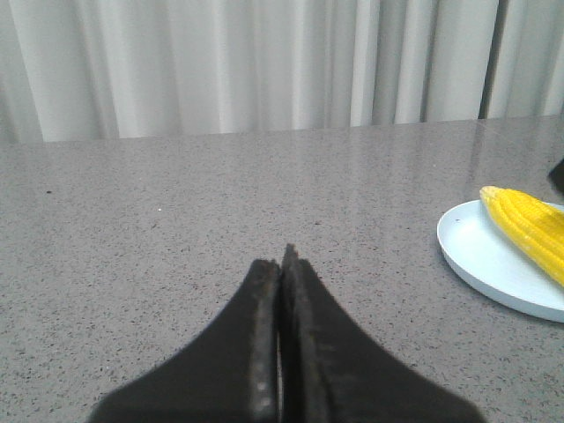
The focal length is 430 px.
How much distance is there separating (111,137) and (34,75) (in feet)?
0.488

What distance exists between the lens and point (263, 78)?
0.756 metres

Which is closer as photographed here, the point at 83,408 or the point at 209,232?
the point at 83,408

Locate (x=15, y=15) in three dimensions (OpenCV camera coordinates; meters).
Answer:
(-0.403, -0.266, 0.656)

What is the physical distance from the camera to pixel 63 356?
0.317 m

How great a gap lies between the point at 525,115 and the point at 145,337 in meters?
0.798

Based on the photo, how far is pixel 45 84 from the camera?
70.2 cm

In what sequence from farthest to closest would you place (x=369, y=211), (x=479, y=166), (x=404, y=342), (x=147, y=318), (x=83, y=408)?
(x=479, y=166), (x=369, y=211), (x=147, y=318), (x=404, y=342), (x=83, y=408)

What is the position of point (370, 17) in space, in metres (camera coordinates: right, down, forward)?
(0.144, -0.287, 0.714)

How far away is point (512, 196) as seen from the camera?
43.5 cm

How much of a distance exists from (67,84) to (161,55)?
0.161m

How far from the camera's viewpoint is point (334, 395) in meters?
0.061

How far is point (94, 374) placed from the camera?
0.303 metres

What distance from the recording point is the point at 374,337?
0.328 meters

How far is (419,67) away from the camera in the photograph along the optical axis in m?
0.769

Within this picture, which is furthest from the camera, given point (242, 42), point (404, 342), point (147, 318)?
point (242, 42)

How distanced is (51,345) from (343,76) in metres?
0.615

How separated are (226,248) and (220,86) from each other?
38.4 cm

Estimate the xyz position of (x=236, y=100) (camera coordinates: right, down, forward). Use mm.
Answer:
(-80, -160, 753)

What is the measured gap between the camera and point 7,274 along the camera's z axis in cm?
40.9

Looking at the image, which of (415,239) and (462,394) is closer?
(462,394)

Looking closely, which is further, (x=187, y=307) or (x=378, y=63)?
(x=378, y=63)

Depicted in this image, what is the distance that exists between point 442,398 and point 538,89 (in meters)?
0.907
